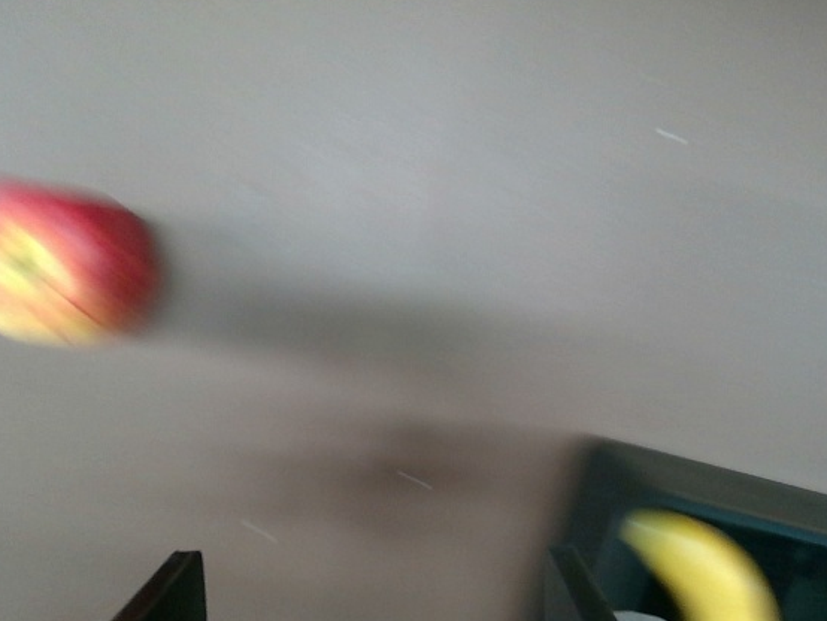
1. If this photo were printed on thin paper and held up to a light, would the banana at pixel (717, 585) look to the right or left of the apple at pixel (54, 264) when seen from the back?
Left
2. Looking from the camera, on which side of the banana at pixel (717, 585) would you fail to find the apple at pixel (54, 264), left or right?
Right
